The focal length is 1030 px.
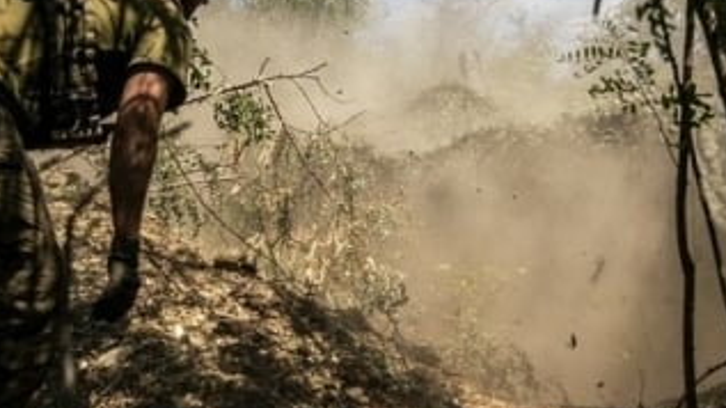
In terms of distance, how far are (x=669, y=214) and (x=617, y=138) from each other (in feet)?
4.96

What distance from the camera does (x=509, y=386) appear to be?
9794 mm

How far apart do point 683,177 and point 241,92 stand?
3315 millimetres

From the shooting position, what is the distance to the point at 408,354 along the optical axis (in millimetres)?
5647

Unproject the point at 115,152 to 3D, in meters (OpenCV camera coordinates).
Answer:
(-0.60, -0.13, 2.59)

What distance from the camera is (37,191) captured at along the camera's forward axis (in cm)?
275

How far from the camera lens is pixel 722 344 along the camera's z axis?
1435 centimetres

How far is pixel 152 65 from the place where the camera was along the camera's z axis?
2692mm

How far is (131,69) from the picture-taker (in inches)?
107

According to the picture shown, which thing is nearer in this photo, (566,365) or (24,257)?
(24,257)

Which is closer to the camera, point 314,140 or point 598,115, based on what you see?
point 314,140

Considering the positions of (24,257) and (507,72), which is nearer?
(24,257)

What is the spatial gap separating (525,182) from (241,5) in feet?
30.2

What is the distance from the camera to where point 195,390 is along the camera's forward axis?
373 cm

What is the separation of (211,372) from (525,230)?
12489mm

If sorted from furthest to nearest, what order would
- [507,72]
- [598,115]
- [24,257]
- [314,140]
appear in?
[507,72]
[598,115]
[314,140]
[24,257]

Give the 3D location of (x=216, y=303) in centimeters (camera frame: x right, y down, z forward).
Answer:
(-62, 42, 449)

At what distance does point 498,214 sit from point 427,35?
18723 millimetres

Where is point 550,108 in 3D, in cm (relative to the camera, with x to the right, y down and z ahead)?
(439, -222, 2373)

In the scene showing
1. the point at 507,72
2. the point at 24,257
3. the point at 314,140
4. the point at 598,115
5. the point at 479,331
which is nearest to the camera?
the point at 24,257

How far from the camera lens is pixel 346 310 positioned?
5.71 metres

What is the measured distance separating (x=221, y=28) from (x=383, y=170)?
658 centimetres

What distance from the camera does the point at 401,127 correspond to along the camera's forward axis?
20.4 m
